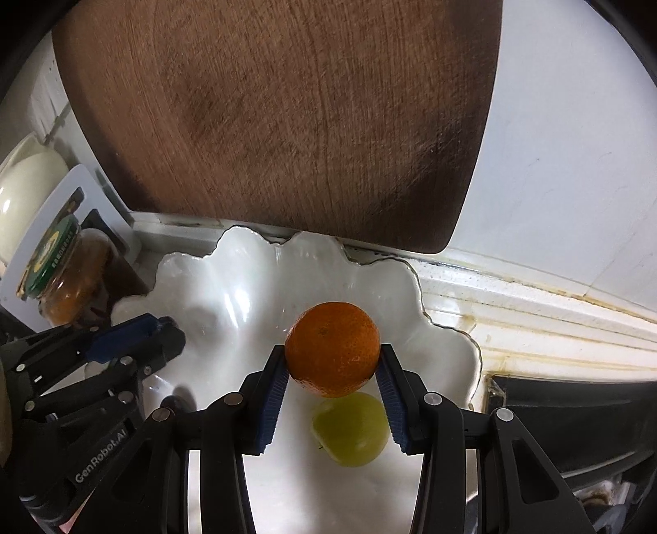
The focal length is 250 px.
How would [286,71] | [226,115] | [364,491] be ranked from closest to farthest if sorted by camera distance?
[286,71] → [226,115] → [364,491]

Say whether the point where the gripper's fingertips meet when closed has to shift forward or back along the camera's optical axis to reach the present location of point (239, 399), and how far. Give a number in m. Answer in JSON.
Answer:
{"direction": "back", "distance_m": 0.055}

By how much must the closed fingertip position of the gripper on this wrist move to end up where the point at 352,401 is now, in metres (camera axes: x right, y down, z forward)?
(0.010, 0.031, 0.004)

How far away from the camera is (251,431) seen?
0.065m

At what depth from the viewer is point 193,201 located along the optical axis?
14.4cm

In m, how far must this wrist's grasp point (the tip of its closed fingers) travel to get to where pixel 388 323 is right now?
0.049

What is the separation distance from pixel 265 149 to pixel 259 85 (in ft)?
0.102

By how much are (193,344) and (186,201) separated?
11.6 cm

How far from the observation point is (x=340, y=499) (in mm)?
125

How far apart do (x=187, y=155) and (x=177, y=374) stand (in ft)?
0.566

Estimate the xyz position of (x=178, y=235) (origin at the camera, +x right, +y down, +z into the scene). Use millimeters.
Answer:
(-167, -51, 235)

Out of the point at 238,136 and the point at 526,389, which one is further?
the point at 526,389

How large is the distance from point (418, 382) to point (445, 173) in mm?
77

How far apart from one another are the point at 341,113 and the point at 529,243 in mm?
142

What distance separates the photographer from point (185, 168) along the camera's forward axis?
0.118 meters

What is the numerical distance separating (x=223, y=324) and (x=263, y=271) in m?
0.057

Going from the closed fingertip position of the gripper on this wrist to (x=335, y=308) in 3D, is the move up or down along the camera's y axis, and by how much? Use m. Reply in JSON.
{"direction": "up", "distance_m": 0.025}

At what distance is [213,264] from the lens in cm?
18.1

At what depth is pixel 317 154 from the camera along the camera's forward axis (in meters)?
0.093

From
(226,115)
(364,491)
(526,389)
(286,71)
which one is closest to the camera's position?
(286,71)

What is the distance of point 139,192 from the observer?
15.0cm

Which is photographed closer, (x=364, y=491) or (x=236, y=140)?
(x=236, y=140)

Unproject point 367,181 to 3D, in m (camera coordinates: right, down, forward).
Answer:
(0.014, -0.041, 0.097)

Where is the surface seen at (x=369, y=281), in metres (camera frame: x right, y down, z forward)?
(0.024, 0.000, 0.163)

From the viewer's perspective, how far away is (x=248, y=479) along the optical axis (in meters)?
0.137

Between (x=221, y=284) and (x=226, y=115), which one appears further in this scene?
(x=221, y=284)

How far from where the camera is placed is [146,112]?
0.085 meters
